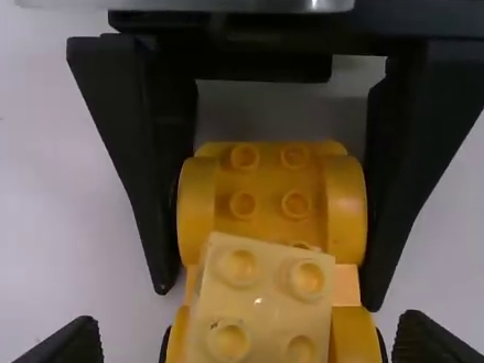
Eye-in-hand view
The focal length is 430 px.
From the fingertips, the distance to the pale yellow four-stud block near 266,337 comes to 0.3 inches.
